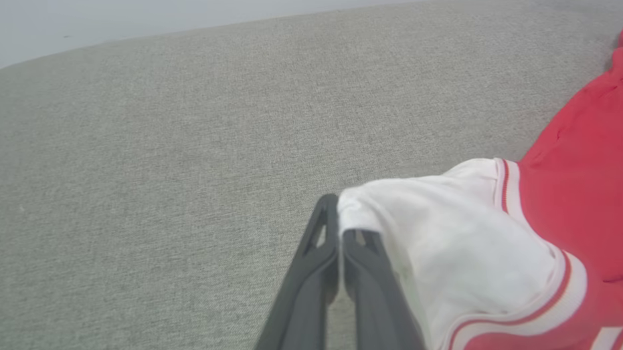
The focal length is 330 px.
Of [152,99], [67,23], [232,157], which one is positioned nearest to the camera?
[232,157]

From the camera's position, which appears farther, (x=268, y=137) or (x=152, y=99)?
(x=152, y=99)

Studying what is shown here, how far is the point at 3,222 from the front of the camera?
23.7 centimetres

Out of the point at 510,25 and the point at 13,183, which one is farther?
the point at 510,25

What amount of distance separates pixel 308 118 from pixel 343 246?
0.191 m

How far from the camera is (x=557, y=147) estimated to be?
206mm

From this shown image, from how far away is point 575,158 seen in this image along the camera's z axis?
0.653ft

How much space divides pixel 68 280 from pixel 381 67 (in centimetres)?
27.5

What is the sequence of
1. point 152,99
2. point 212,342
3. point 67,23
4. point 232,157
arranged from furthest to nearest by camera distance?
1. point 67,23
2. point 152,99
3. point 232,157
4. point 212,342

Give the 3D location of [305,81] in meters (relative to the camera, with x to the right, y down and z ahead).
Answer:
(-0.004, -0.084, 0.296)

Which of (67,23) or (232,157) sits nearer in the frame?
(232,157)

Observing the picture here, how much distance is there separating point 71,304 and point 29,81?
29.7cm

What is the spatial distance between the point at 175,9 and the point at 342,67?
422 mm

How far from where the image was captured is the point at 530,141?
218 millimetres

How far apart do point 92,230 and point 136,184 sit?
0.127ft

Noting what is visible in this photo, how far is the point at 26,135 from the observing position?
0.298m

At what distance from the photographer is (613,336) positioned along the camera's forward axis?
0.136m

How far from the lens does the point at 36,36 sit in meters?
0.604

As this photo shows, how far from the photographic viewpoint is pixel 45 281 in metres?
0.203

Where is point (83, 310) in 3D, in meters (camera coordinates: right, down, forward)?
(-0.123, 0.074, 0.189)

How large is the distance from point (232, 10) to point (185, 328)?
1.833 ft

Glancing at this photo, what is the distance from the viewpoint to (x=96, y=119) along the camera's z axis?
0.297 metres

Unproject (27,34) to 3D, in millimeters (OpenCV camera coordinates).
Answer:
(-481, -240, 600)
